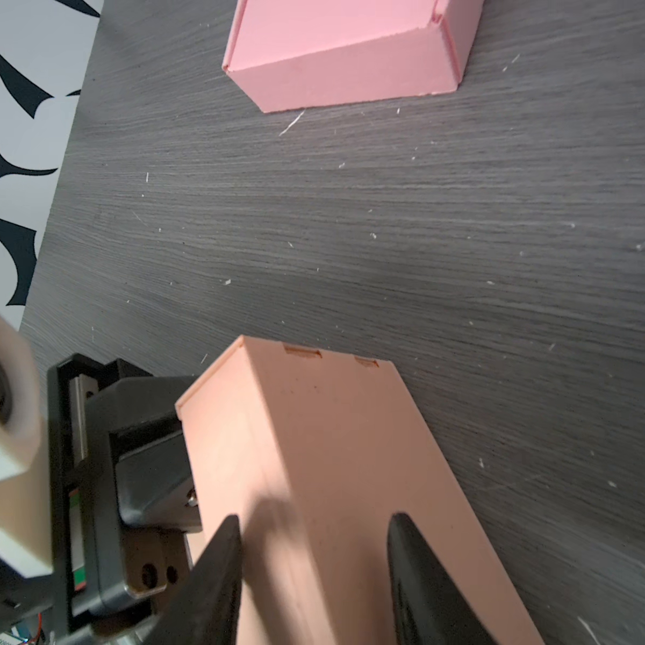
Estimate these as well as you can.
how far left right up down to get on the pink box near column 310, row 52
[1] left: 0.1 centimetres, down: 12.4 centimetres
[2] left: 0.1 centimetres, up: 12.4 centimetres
[2] left: 0.1 centimetres, up: 12.4 centimetres
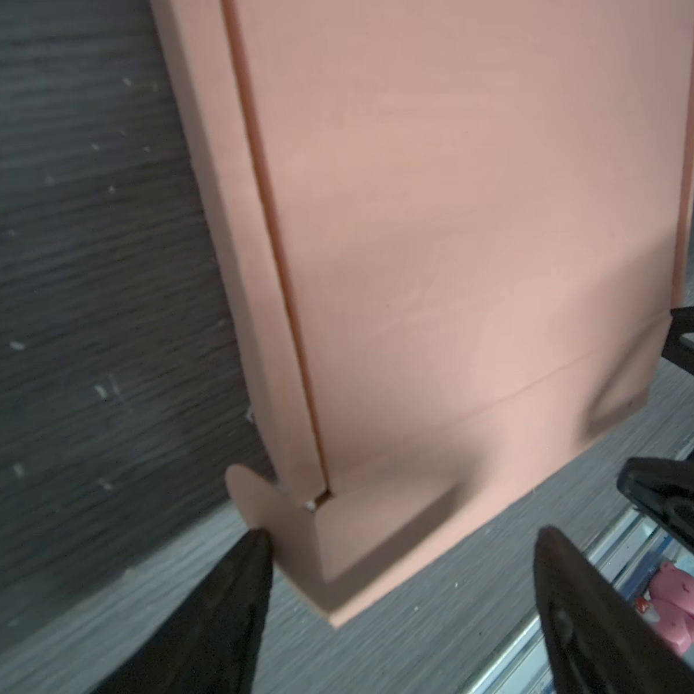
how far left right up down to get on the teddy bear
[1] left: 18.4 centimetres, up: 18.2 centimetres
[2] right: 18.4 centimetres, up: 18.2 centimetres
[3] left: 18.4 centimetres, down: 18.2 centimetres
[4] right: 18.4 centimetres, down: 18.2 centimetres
[4] right: 18.4 centimetres, down: 18.2 centimetres
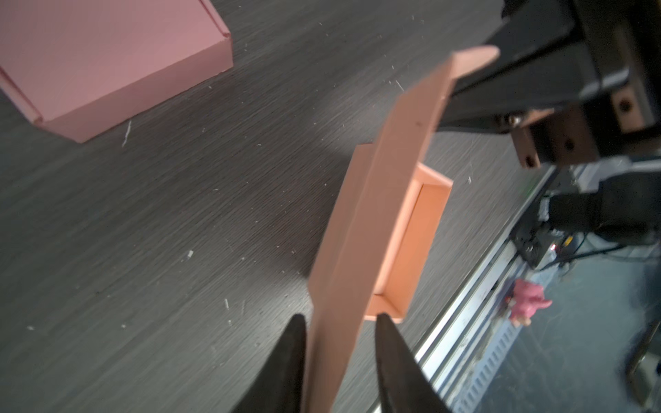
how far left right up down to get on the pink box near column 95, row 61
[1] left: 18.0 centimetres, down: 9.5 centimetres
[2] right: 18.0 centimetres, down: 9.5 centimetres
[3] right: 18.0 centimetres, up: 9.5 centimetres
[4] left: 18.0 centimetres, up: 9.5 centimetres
[4] left: 18.0 centimetres, up: 9.5 centimetres
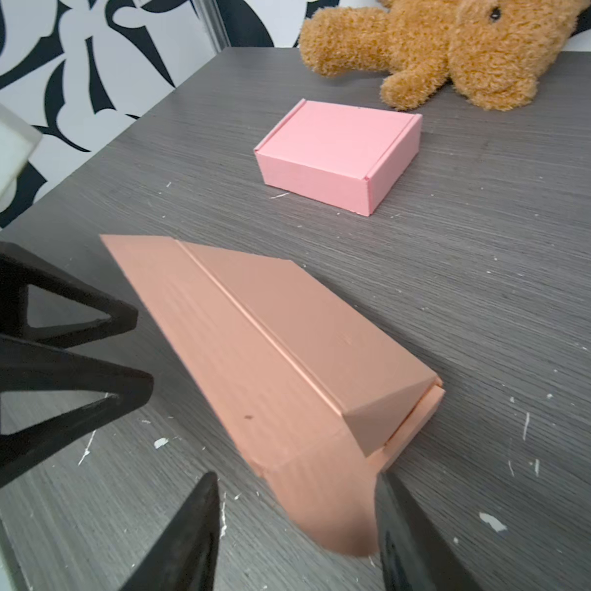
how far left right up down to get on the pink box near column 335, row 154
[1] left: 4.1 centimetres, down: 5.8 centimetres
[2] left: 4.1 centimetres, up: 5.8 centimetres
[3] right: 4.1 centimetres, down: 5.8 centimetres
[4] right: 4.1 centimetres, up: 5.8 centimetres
[4] right: 4.1 centimetres, up: 5.8 centimetres
